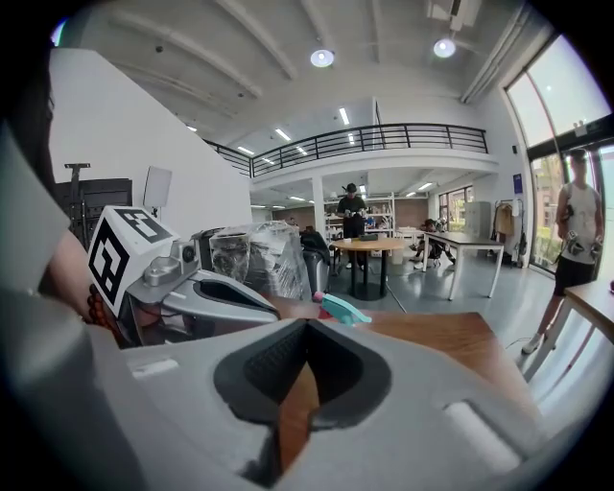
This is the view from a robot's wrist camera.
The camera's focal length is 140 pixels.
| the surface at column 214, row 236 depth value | 0.9 m |
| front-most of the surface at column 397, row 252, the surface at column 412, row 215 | the surface at column 397, row 252 |
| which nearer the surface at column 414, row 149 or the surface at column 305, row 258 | the surface at column 305, row 258 |
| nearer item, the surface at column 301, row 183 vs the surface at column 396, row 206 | the surface at column 301, row 183 |
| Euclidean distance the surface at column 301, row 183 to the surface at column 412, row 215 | 4.7 m |
